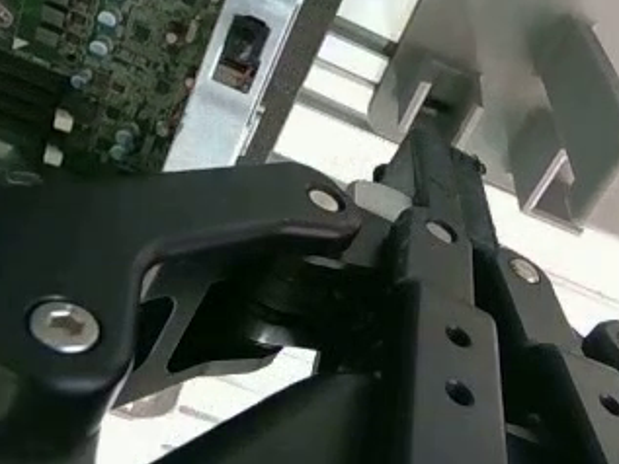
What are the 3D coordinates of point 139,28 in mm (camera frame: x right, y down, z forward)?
(-75, -91, 351)

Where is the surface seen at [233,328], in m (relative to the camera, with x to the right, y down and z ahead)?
(-0.011, 0.014, 0.112)

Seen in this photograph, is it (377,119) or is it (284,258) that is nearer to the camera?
(284,258)

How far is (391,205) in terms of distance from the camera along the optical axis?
0.442ft

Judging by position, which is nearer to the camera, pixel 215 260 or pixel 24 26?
pixel 215 260

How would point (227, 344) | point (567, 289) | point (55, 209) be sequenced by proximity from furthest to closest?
point (567, 289), point (227, 344), point (55, 209)

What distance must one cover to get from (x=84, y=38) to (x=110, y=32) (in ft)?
0.041

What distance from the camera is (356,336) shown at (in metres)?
0.112

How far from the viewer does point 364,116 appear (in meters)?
0.382

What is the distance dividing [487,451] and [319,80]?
314mm

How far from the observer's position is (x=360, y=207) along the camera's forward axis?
129 mm

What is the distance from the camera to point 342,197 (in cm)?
11.8

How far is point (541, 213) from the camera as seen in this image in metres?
0.351

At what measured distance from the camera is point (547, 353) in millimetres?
100

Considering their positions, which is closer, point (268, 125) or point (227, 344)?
point (227, 344)

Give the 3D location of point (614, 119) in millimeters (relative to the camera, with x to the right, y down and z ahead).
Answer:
(102, -38, 249)

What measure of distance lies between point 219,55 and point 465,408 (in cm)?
13.5

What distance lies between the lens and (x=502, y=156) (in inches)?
14.93

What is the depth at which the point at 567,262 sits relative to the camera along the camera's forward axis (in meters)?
0.415

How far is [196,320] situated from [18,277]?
0.121ft

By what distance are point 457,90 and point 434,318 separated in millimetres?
274

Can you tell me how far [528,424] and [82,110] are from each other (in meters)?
0.314

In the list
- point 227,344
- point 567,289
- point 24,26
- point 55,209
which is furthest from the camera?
point 567,289
